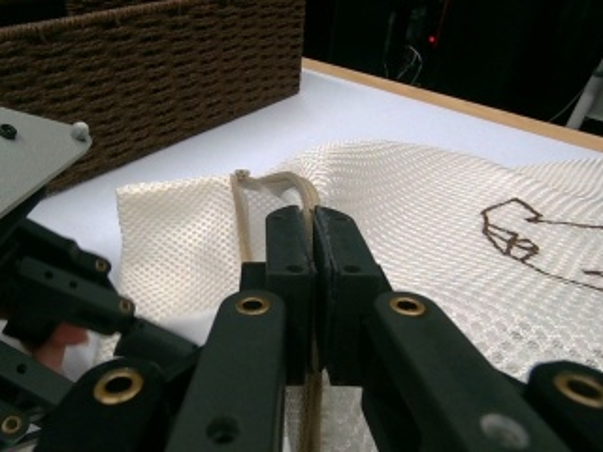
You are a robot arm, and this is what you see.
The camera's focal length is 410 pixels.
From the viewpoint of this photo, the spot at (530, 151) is 39 centimeters away.
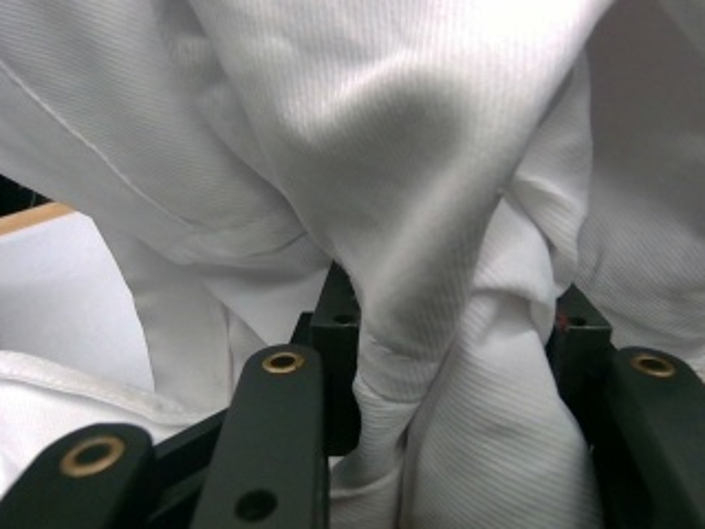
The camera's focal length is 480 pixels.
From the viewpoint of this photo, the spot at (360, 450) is 8 centimeters away.
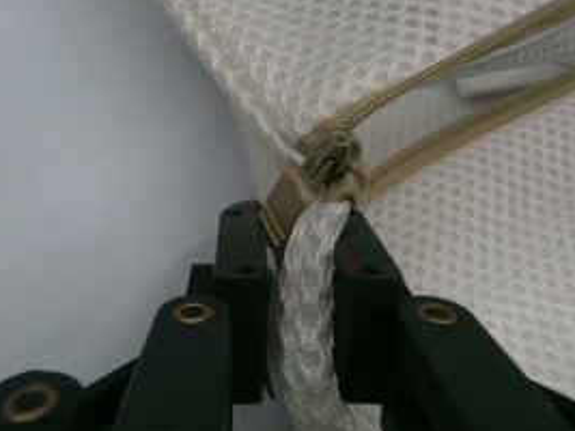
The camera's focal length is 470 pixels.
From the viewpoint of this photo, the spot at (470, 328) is 7 centimeters away.
